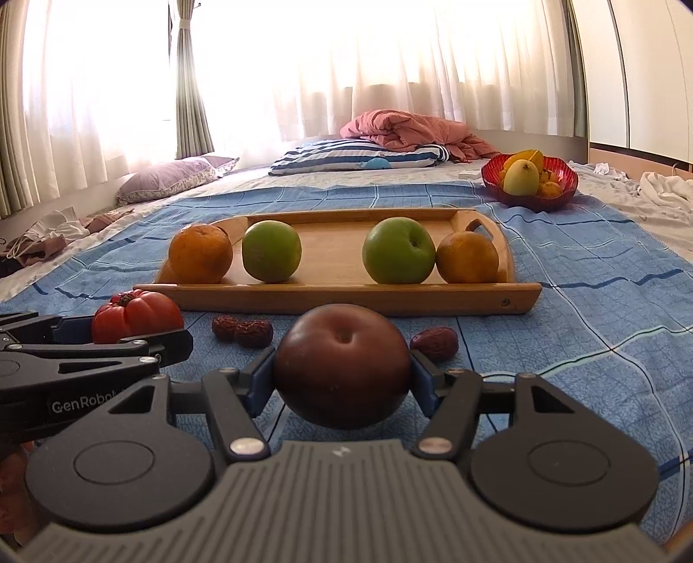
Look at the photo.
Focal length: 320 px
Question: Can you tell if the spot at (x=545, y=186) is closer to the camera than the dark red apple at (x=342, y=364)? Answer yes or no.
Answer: no

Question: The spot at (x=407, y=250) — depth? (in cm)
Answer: approx. 24.1 centimeters

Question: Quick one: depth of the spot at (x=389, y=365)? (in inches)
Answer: approx. 4.4 inches

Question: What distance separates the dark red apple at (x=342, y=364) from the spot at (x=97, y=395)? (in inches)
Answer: approx. 3.4 inches

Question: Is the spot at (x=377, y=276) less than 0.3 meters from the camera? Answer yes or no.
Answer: yes

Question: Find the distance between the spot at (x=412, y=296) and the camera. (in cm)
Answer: approx. 23.7 centimeters

